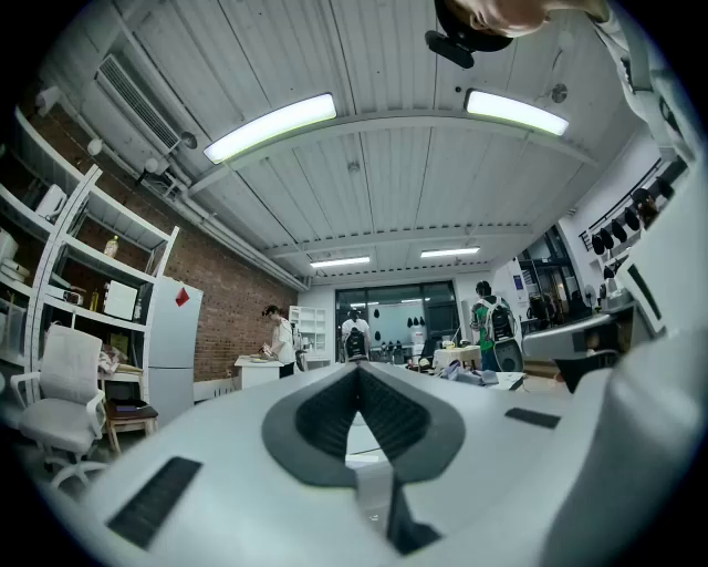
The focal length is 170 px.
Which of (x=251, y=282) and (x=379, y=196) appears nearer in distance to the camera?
(x=379, y=196)

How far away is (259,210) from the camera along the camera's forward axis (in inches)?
88.65

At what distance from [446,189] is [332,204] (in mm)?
1630

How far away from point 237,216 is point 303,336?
2.96 m

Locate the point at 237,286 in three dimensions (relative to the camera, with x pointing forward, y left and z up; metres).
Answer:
(2.643, 2.116, -0.070)

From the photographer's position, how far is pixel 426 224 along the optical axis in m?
2.71

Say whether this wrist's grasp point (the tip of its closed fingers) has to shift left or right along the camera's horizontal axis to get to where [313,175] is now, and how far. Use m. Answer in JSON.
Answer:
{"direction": "left", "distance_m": 0.509}

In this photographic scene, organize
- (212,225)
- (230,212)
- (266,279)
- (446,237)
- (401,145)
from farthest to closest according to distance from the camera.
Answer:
1. (266,279)
2. (446,237)
3. (230,212)
4. (212,225)
5. (401,145)

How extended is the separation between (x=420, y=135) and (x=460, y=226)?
1.94 meters

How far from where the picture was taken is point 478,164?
4.988ft

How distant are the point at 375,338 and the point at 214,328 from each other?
3685 millimetres

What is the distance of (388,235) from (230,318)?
3.12 metres

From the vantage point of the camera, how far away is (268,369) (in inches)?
70.30

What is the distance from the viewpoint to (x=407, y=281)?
179.71 inches

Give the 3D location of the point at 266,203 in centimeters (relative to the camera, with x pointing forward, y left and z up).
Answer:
(213.8, 129.7, 115.9)

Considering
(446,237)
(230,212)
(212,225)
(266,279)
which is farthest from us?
(266,279)

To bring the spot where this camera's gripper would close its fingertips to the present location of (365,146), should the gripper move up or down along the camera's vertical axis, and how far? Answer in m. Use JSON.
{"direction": "up", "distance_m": 1.491}

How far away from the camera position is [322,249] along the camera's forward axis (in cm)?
303.6

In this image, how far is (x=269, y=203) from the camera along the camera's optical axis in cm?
214.9

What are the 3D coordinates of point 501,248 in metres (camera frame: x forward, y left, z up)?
(3.360, -3.701, 0.852)

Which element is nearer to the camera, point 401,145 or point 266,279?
point 401,145

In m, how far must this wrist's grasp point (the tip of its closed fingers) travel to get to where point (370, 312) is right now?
4.62

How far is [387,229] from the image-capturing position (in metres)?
2.88

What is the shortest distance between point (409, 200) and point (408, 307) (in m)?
3.06

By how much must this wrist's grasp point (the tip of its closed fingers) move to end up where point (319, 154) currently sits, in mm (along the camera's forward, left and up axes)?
(1431, 397, 1454)

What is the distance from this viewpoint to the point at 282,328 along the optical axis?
2418 mm

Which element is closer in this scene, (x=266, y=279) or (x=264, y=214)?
(x=264, y=214)
